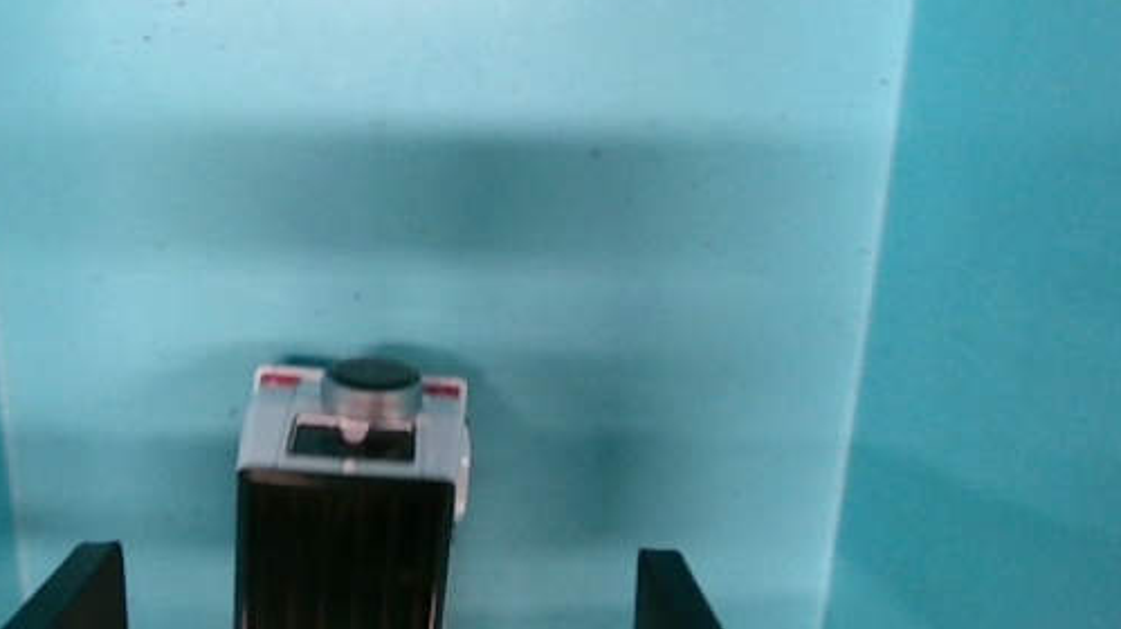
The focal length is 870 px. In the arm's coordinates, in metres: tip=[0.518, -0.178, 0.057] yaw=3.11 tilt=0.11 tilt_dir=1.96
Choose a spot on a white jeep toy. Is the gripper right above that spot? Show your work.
White jeep toy: pixel (347, 576)
Going straight down, the gripper lands at: (388, 550)
Error right in the image ≈ -0.009 m
Error up in the image ≈ -0.005 m
Image right, in the arm's axes = (cos(yaw), sin(yaw)) = (cos(3.11), sin(3.11)) = (-1.000, 0.032)
Image up, in the arm's axes = (-sin(yaw), cos(yaw)) = (-0.032, -1.000)
Move = error right * image right + error up * image up = -0.009 * (-1.000, 0.032) + (-0.005) * (-0.032, -1.000) = (0.009, 0.005) m
Goal = tip + move = (0.518, -0.178) + (0.009, 0.005) = (0.527, -0.173) m
Length of the move = sqrt(0.009^2 + 0.005^2) = 0.010 m
Lined up (within 0.02 m)? 0.010 < 0.02, so yes
